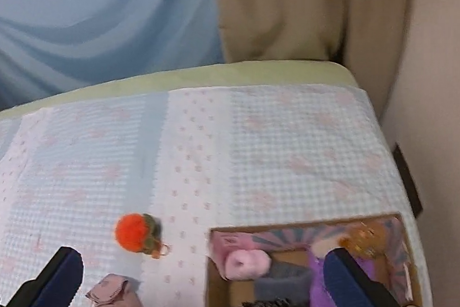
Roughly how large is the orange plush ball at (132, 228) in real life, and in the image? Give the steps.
Real span ≈ 7.2 cm
Edge pixels: (125, 249), (138, 213)
Span in pixels = sqrt((138 - 125)^2 + (249 - 213)^2) = 38 px
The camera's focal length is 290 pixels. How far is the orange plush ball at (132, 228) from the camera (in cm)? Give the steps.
Depth = focal length * real span / span in pixels = 290 * 7.2 / 38 = 54.9 cm
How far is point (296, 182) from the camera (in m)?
0.558
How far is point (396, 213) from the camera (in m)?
0.379
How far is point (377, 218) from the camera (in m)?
0.388
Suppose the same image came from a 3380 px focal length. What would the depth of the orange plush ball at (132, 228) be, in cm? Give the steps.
Depth = focal length * real span / span in pixels = 3380 * 7.2 / 38 = 640.4 cm
